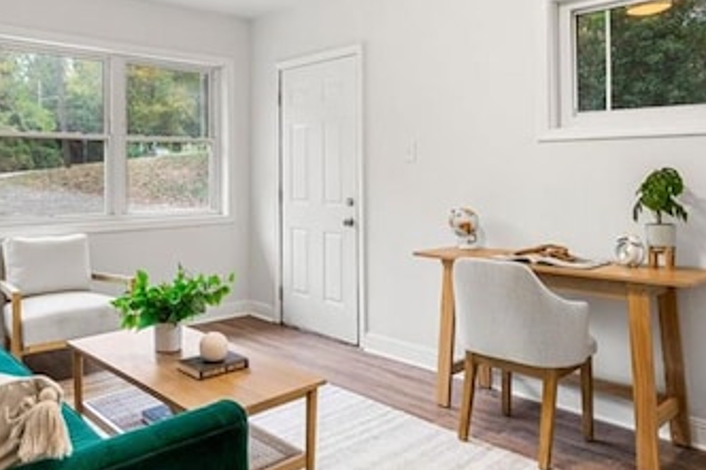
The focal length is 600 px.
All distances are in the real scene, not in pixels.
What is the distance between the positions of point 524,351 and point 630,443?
0.75m

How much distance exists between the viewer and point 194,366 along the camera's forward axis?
2.24 m

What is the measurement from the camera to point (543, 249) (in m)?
3.16

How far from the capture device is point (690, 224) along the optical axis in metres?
2.95

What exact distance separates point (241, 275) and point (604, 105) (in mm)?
2940

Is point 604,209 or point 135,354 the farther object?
point 604,209

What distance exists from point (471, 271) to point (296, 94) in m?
2.37

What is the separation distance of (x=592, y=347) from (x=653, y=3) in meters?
1.68

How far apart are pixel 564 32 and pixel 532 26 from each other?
161mm

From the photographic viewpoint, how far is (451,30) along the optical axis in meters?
3.57

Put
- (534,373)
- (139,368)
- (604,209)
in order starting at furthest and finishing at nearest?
(604,209) > (534,373) > (139,368)

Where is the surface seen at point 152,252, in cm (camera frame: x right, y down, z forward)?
(-150, 12, 429)

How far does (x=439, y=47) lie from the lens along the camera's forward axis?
3.64 meters

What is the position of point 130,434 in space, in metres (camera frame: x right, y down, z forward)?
(-0.37, 0.32, 0.97)

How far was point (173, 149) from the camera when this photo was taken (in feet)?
14.8

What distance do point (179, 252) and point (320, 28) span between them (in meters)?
1.96

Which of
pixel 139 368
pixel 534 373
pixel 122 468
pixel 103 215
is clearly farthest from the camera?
pixel 103 215

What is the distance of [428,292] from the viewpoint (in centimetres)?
382

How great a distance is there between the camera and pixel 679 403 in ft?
9.63

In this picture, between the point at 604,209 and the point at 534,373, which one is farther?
the point at 604,209

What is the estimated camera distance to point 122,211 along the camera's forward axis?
13.6 feet

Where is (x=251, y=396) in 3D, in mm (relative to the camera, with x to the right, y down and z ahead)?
(-358, 541, 2077)
